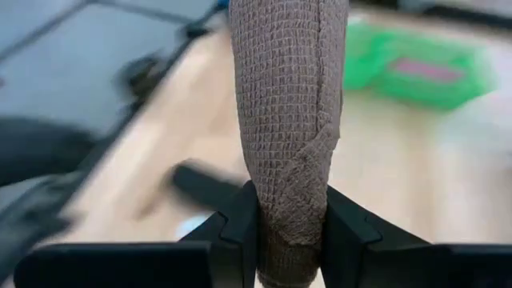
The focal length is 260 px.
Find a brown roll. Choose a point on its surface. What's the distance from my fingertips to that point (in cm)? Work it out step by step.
Where the fingertips would meet: at (282, 189), depth: about 10.9 cm
Brown roll: at (289, 120), depth: about 7.7 cm
Forward = object depth - fingertip depth = 7.7 - 10.9 = -3.2 cm
Right of the fingertips: about -0.1 cm
Down from the fingertips: about -2.6 cm
Total distance = sqrt(forward^2 + right^2 + down^2) = sqrt((-3.2)^2 + (-0.1)^2 + (-2.6)^2) = 4.1 cm
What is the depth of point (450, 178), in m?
0.344
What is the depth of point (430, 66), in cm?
44.8
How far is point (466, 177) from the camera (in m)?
0.345
